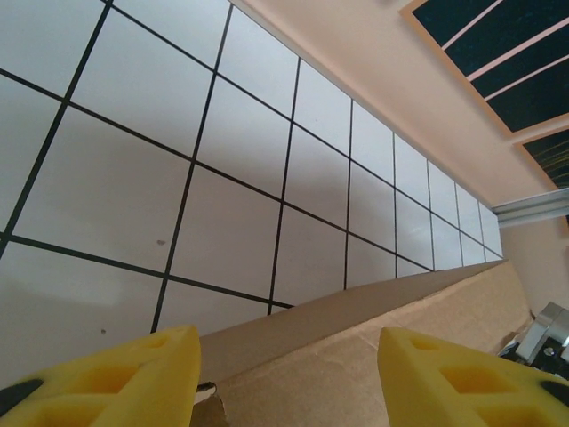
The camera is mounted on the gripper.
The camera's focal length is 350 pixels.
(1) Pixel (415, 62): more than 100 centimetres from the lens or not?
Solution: no
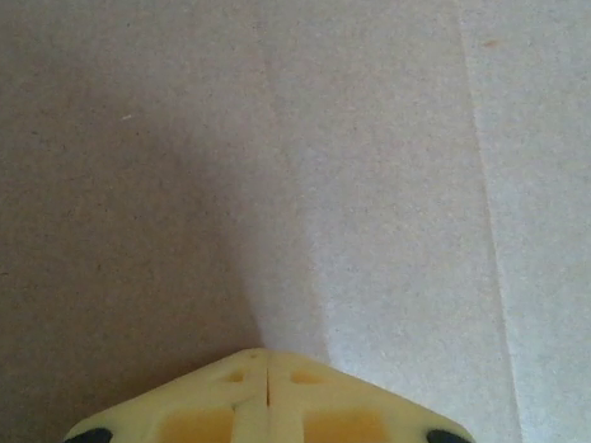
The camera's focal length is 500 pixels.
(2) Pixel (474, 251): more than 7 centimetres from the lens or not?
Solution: yes
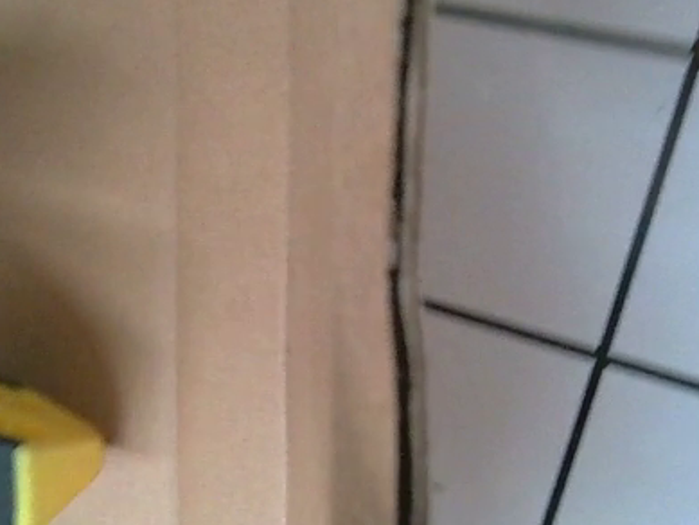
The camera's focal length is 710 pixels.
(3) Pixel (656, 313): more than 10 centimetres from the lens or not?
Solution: yes
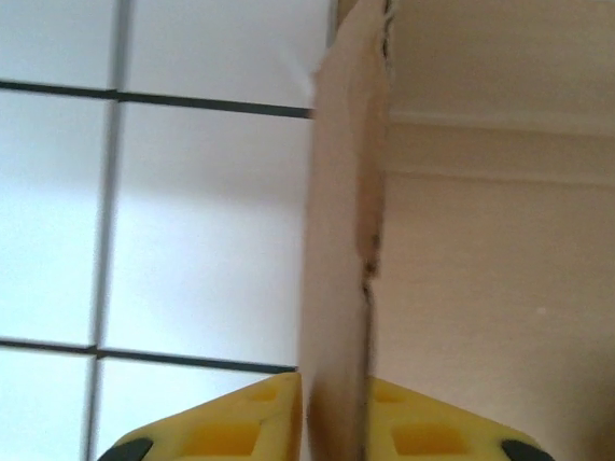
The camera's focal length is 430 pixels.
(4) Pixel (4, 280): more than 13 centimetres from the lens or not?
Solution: yes
